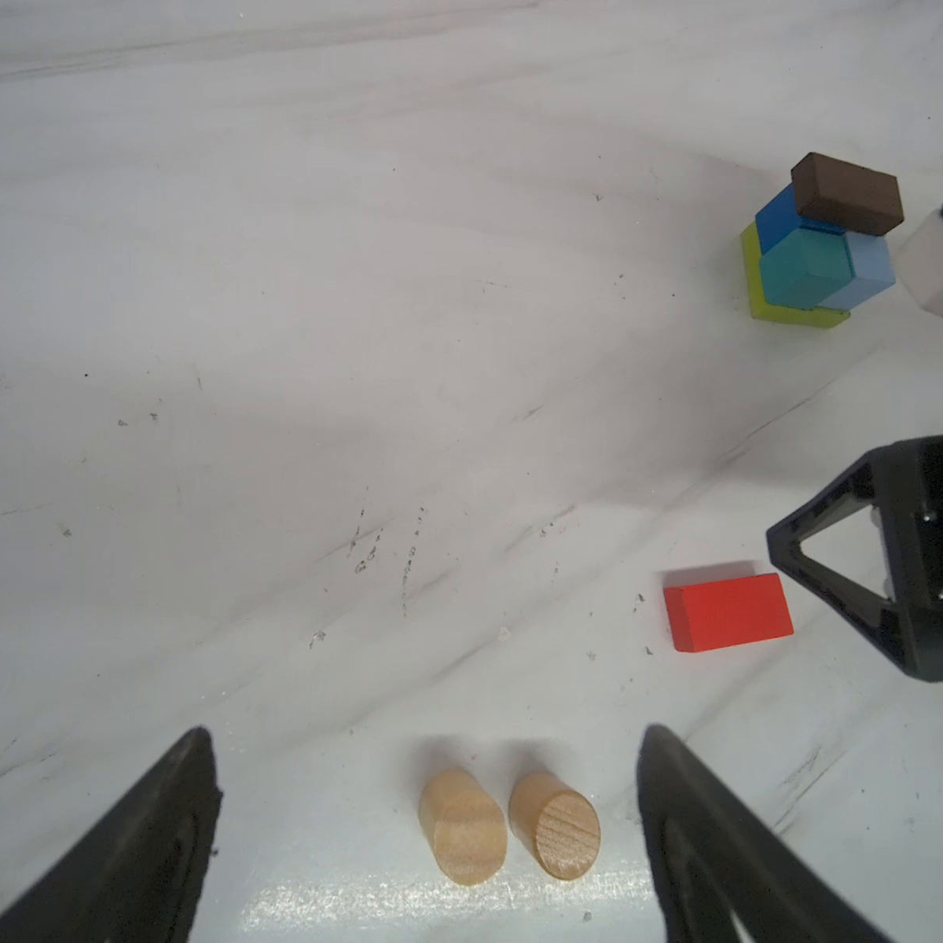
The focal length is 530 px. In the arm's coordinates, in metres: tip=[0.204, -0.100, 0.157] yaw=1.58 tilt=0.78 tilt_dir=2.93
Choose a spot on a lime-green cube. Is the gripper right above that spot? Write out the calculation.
Lime-green cube: at (779, 314)
Going straight down, the gripper lands at: (353, 683)
Error right in the picture: about 0.259 m
Error up in the picture: about 0.198 m
Picture right, in the arm's axes = (cos(yaw), sin(yaw)) = (cos(1.58), sin(1.58)) = (-0.009, 1.000)
Picture up, in the arm's axes = (-sin(yaw), cos(yaw)) = (-1.000, -0.009)
Move = error right * picture right + error up * picture up = 0.259 * (-0.009, 1.000) + 0.198 * (-1.000, -0.009) = (-0.200, 0.257) m
Target = tip + move = (0.204, -0.100) + (-0.200, 0.257) = (0.004, 0.157) m
Length of the move = sqrt((-0.200)^2 + 0.257^2) = 0.326 m
Lined up (within 0.02 m)? 0.326 >= 0.02, so no
